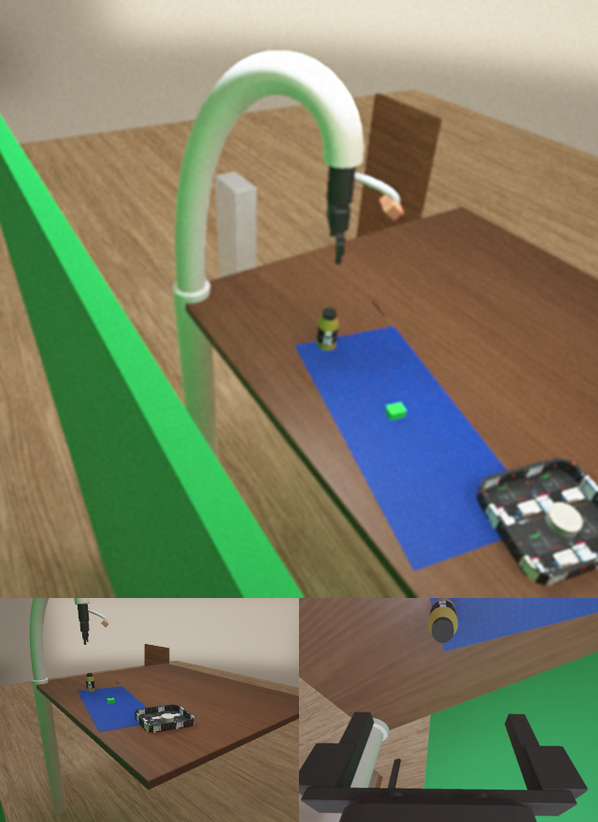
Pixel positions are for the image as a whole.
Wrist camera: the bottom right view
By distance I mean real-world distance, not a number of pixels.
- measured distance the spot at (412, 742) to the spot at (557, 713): 1.770 metres
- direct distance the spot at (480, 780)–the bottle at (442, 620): 0.547 metres
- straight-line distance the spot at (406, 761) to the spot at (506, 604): 2.471 metres
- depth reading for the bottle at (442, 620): 0.219 metres
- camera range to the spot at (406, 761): 2.472 metres
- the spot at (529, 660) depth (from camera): 0.362 metres
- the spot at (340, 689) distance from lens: 0.404 metres
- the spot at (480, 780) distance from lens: 0.616 metres
